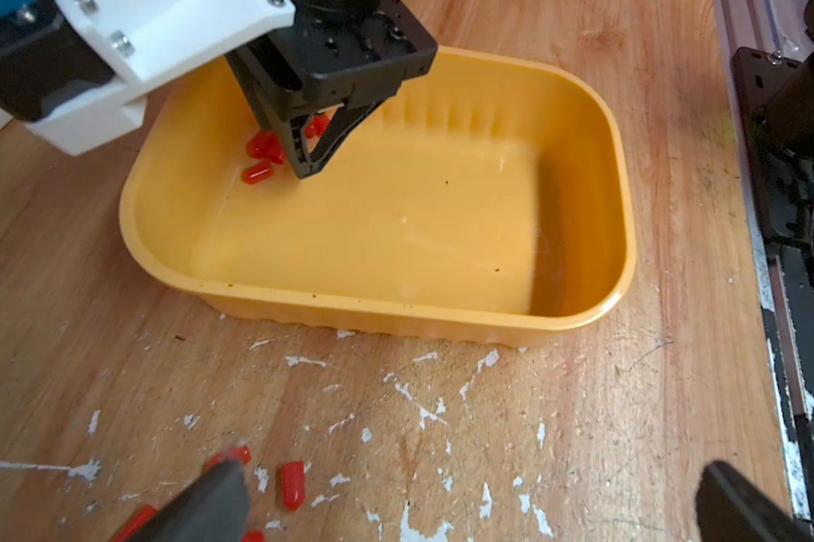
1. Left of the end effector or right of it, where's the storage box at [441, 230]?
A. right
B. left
B. left
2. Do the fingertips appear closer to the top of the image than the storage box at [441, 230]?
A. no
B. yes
A. no
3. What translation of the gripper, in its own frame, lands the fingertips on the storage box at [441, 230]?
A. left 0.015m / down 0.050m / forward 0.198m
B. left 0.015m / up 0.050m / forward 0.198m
A. left 0.015m / down 0.050m / forward 0.198m
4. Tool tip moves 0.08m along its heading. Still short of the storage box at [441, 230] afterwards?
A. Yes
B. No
A. Yes
